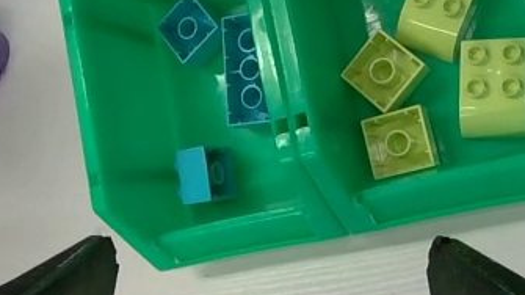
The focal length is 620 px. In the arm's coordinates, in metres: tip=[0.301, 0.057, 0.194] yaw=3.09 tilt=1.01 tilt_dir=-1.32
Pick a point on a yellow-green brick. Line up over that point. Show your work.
Yellow-green brick: at (401, 146)
Where the gripper would land: (432, 231)
Offset right in the picture ≈ -0.010 m
Offset up in the picture ≈ 0.044 m
Picture right, in the arm's axes = (cos(yaw), sin(yaw)) = (cos(3.09), sin(3.09)) = (-0.999, 0.052)
Picture up, in the arm's axes = (-sin(yaw), cos(yaw)) = (-0.052, -0.999)
Move = offset right * picture right + offset up * picture up = -0.010 * (-0.999, 0.052) + 0.044 * (-0.052, -0.999) = (0.008, -0.044) m
Goal = tip + move = (0.301, 0.057) + (0.008, -0.044) = (0.309, 0.013) m
Distance to move = sqrt(0.008^2 + (-0.044)^2) = 0.045 m
Lined up before moving (within 0.02 m)? 0.045 >= 0.02, so no
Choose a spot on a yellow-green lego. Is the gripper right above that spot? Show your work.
Yellow-green lego: at (439, 8)
Where the gripper would land: (432, 231)
Offset right in the picture ≈ 0.011 m
Offset up in the picture ≈ 0.111 m
Picture right, in the arm's axes = (cos(yaw), sin(yaw)) = (cos(3.09), sin(3.09)) = (-0.999, 0.052)
Picture up, in the arm's axes = (-sin(yaw), cos(yaw)) = (-0.052, -0.999)
Move = offset right * picture right + offset up * picture up = 0.011 * (-0.999, 0.052) + 0.111 * (-0.052, -0.999) = (-0.017, -0.110) m
Goal = tip + move = (0.301, 0.057) + (-0.017, -0.110) = (0.284, -0.053) m
Distance to move = sqrt((-0.017)^2 + (-0.110)^2) = 0.111 m
Lined up (within 0.02 m)? 0.111 >= 0.02, so no
